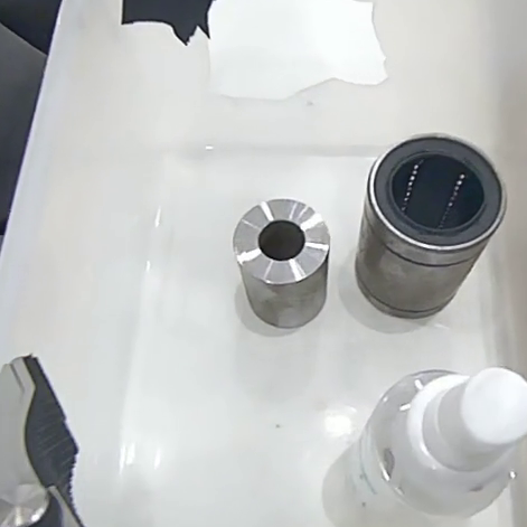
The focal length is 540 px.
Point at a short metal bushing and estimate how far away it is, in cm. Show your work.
Pixel: (281, 240)
Opposite edges: (237, 264), (328, 264)
Size in the image = 328 - 237 = 91 px
Actual size ≈ 3.5 cm
Depth = focal length · actual size / size in the image = 540 · 3.5 / 91 = 20.8 cm
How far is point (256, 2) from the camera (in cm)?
20.6
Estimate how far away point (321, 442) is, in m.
0.236
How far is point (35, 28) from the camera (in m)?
0.533
